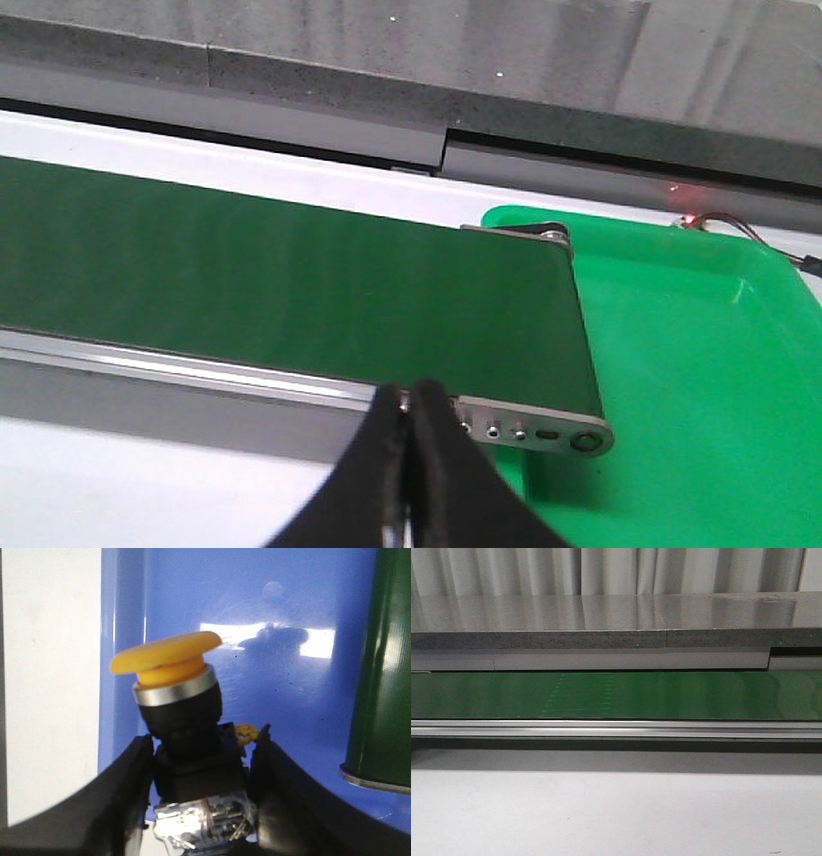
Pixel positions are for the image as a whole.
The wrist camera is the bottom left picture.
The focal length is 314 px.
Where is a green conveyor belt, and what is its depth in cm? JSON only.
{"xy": [379, 664], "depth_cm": 17.9}
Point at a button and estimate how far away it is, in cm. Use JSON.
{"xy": [183, 734], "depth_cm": 10.7}
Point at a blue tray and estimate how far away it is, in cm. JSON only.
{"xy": [257, 605], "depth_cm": 25.2}
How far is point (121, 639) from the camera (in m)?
0.259
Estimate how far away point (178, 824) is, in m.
0.111
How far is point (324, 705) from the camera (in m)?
0.249
